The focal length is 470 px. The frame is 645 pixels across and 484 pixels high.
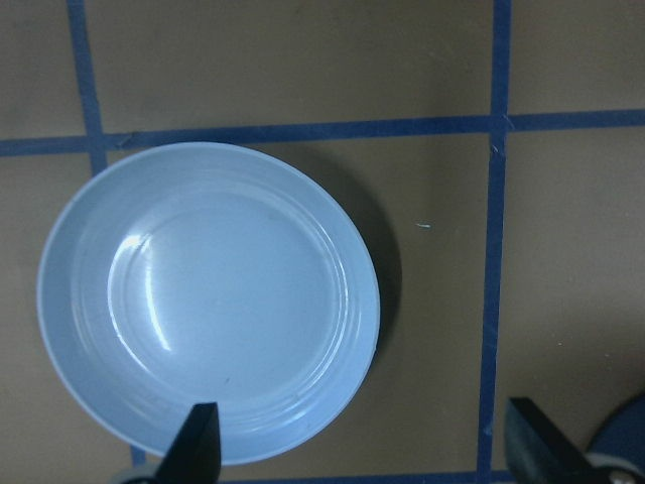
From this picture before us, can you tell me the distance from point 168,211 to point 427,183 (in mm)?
156

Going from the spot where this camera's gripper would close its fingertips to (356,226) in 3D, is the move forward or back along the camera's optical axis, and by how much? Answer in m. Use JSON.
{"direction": "forward", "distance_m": 0.128}

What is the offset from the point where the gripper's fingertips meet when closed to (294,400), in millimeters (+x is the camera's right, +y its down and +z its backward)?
(-31, 45, -143)

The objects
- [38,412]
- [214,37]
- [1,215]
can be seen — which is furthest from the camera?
[38,412]

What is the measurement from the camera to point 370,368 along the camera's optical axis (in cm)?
30.8

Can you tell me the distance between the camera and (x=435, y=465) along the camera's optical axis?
322mm

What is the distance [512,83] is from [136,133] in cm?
22.1

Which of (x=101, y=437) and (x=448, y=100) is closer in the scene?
(x=448, y=100)

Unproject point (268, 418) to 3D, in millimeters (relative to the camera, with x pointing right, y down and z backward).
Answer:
(-36, 115, -305)

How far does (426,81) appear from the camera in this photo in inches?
10.59

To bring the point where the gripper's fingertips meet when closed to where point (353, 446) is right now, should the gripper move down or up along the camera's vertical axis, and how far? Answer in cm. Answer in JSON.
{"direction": "down", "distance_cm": 8.2}

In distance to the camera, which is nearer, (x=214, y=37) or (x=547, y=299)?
(x=214, y=37)

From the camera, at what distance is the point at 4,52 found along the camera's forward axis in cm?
26.7

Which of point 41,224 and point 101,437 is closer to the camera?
point 41,224

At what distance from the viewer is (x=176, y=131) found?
27.7cm

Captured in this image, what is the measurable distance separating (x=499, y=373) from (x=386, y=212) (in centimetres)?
13.1

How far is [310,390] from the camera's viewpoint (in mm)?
301

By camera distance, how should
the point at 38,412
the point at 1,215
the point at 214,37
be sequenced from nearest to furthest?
the point at 214,37 < the point at 1,215 < the point at 38,412

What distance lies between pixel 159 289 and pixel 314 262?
98mm

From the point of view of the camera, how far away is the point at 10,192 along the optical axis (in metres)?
0.285

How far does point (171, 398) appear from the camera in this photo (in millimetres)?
305

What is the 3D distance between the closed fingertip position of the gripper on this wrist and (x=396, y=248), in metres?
0.145

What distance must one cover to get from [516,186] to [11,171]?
0.305 meters

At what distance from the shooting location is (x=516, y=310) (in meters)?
0.298

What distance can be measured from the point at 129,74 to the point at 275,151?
0.094 metres

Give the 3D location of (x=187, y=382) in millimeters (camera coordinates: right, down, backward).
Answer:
(-89, 91, -305)

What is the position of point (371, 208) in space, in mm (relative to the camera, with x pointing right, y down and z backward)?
(28, -21, -285)
